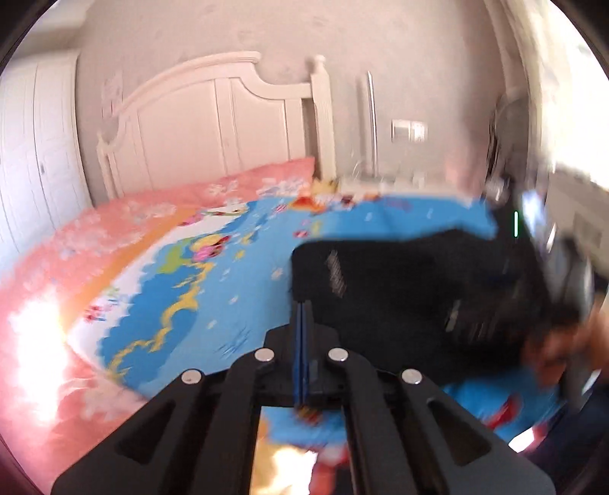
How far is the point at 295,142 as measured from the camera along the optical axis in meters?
0.95

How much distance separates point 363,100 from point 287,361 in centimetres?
106.7

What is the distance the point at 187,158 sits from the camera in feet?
3.49

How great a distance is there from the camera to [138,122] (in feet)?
3.23

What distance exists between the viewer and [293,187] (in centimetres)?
74.3

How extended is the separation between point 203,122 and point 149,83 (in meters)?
0.48

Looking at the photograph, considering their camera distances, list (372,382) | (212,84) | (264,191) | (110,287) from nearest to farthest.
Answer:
1. (372,382)
2. (110,287)
3. (264,191)
4. (212,84)

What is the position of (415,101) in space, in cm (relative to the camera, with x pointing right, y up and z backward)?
(49.2, 65.6, -80.7)

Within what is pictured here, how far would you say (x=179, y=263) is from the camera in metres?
0.43

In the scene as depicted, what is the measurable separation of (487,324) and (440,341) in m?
0.05

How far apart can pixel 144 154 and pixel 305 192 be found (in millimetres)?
1091

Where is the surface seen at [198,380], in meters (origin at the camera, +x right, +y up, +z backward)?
(-0.033, -0.041, -0.062)

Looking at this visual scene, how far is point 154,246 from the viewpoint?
0.50m

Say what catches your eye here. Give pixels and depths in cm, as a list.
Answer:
- white carved headboard [213,114]: 92.7 cm

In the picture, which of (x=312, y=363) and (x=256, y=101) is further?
(x=256, y=101)

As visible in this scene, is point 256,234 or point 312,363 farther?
point 256,234

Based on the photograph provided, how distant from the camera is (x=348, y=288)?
9.82 inches

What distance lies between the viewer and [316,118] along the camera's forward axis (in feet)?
2.84
